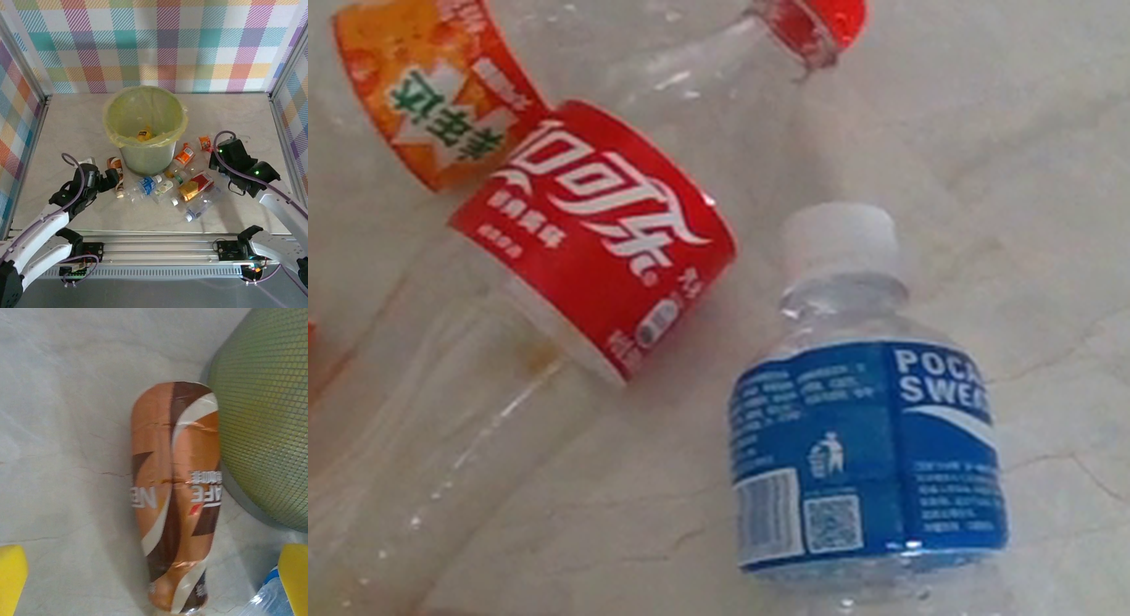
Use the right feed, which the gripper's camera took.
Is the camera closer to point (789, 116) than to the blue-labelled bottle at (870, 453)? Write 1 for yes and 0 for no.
0
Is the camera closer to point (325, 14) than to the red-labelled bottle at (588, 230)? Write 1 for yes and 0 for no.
0
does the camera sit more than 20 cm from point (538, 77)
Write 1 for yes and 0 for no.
1
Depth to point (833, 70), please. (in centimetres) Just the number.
32.6
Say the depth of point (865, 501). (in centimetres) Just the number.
21.8
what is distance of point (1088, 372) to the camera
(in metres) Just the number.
0.290
